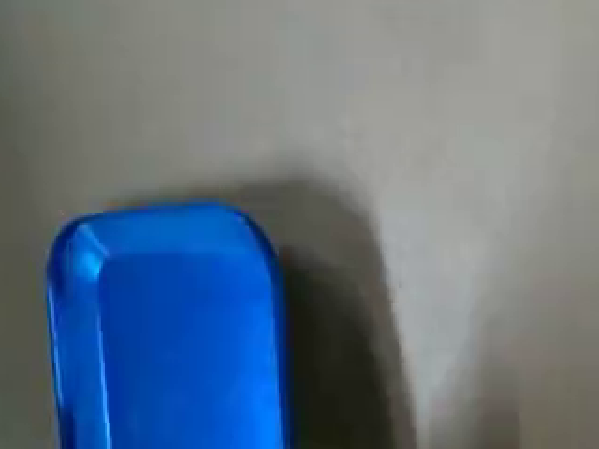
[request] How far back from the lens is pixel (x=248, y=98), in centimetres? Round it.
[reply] Approximately 17 centimetres.
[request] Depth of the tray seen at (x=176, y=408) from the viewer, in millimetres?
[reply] 174 millimetres or so.
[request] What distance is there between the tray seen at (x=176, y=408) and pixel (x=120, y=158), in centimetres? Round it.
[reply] About 7 centimetres apart.
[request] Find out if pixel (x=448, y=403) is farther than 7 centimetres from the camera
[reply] Yes.
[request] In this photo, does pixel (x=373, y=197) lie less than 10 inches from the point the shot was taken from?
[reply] Yes.
